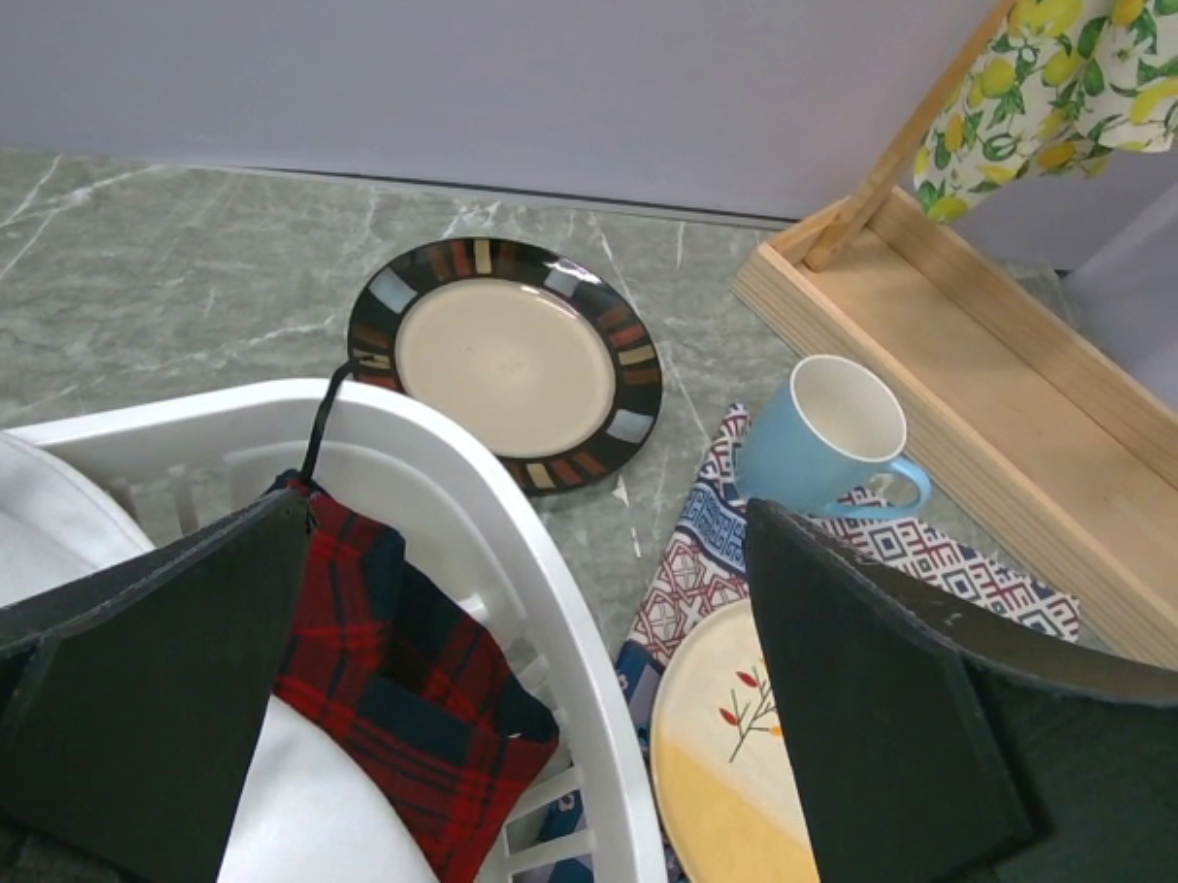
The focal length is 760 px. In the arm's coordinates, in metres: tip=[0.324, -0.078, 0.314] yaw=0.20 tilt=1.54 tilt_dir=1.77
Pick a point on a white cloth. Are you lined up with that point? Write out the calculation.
White cloth: at (24, 524)
Where the gripper would land if lowered straight down: (423, 716)
Offset right in the image ≈ -0.134 m
Offset up in the image ≈ 0.039 m
Image right, in the arm's axes = (cos(yaw), sin(yaw)) = (cos(0.20), sin(0.20)) = (0.980, 0.199)
Image up, in the arm's axes = (-sin(yaw), cos(yaw)) = (-0.199, 0.980)
Move = offset right × image right + offset up × image up = -0.134 × (0.980, 0.199) + 0.039 × (-0.199, 0.980) = (-0.139, 0.012) m
Goal = tip + move = (0.324, -0.078) + (-0.139, 0.012) = (0.185, -0.066) m
Distance to move = √((-0.139)² + 0.012²) = 0.140 m
Lined up (within 0.02 m)? 0.140 ≥ 0.02, so no
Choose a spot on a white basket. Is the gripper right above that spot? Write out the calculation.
White basket: at (398, 460)
Where the gripper would land if lowered straight down: (423, 716)
Offset right in the image ≈ -0.022 m
Offset up in the image ≈ 0.113 m
Image right, in the arm's axes = (cos(yaw), sin(yaw)) = (cos(0.20), sin(0.20)) = (0.980, 0.199)
Image up, in the arm's axes = (-sin(yaw), cos(yaw)) = (-0.199, 0.980)
Move = offset right × image right + offset up × image up = -0.022 × (0.980, 0.199) + 0.113 × (-0.199, 0.980) = (-0.044, 0.106) m
Goal = tip + move = (0.324, -0.078) + (-0.044, 0.106) = (0.280, 0.028) m
Distance to move = √((-0.044)² + 0.106²) = 0.115 m
Lined up (within 0.02 m)? 0.115 ≥ 0.02, so no
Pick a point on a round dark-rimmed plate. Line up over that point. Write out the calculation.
Round dark-rimmed plate: at (493, 330)
Where the gripper would land if lowered straight down: (423, 716)
Offset right in the image ≈ 0.032 m
Offset up in the image ≈ 0.321 m
Image right, in the arm's axes = (cos(yaw), sin(yaw)) = (cos(0.20), sin(0.20)) = (0.980, 0.199)
Image up, in the arm's axes = (-sin(yaw), cos(yaw)) = (-0.199, 0.980)
Move = offset right × image right + offset up × image up = 0.032 × (0.980, 0.199) + 0.321 × (-0.199, 0.980) = (-0.033, 0.321) m
Goal = tip + move = (0.324, -0.078) + (-0.033, 0.321) = (0.291, 0.243) m
Distance to move = √((-0.033)² + 0.321²) = 0.323 m
Lined up before moving (within 0.02 m)? 0.323 ≥ 0.02, so no
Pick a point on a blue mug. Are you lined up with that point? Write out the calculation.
Blue mug: at (796, 447)
Where the gripper would land if lowered straight down: (423, 716)
Offset right in the image ≈ 0.221 m
Offset up in the image ≈ 0.207 m
Image right, in the arm's axes = (cos(yaw), sin(yaw)) = (cos(0.20), sin(0.20)) = (0.980, 0.199)
Image up, in the arm's axes = (-sin(yaw), cos(yaw)) = (-0.199, 0.980)
Move = offset right × image right + offset up × image up = 0.221 × (0.980, 0.199) + 0.207 × (-0.199, 0.980) = (0.175, 0.247) m
Goal = tip + move = (0.324, -0.078) + (0.175, 0.247) = (0.499, 0.169) m
Distance to move = √(0.175² + 0.247²) = 0.303 m
Lined up (within 0.02 m)? 0.303 ≥ 0.02, so no
